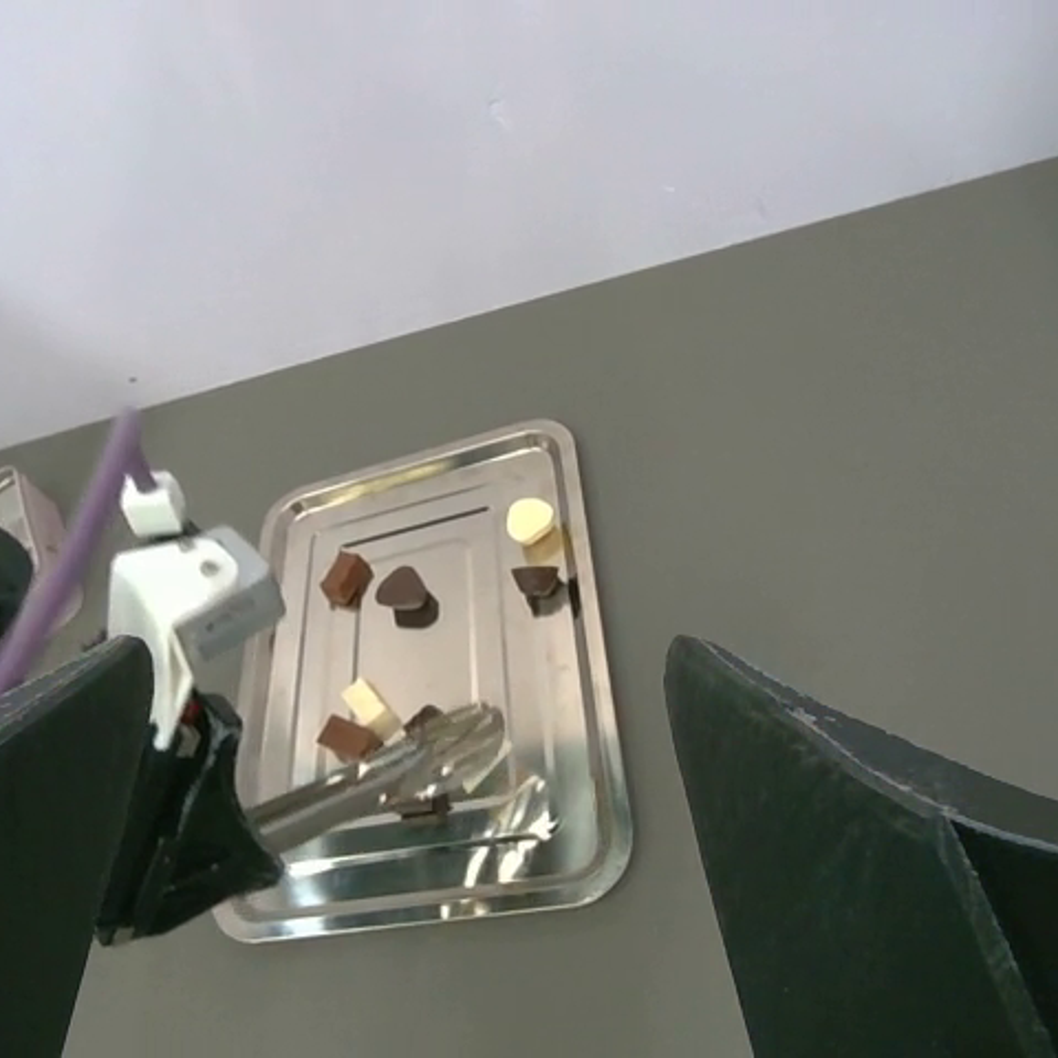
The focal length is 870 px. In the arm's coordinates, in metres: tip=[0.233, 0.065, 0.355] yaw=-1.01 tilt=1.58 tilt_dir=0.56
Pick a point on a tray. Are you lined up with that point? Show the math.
Tray: pixel (538, 838)
Spot straight below the gripper: (705, 1034)
Gap right in the picture: about -0.070 m
Gap up in the picture: about 0.101 m
Picture right, in the arm's axes = (cos(yaw), sin(yaw)) = (cos(-1.01), sin(-1.01)) = (0.532, -0.847)
Picture up, in the arm's axes = (-sin(yaw), cos(yaw)) = (0.847, 0.532)
Move = gap right * picture right + gap up * picture up = -0.070 * (0.532, -0.847) + 0.101 * (0.847, 0.532) = (0.048, 0.113) m
New position = tip + move = (0.233, 0.065) + (0.048, 0.113) = (0.281, 0.178) m
Distance to move = sqrt(0.048^2 + 0.113^2) = 0.123 m
Lined up (within 0.02 m)? 0.123 >= 0.02, so no
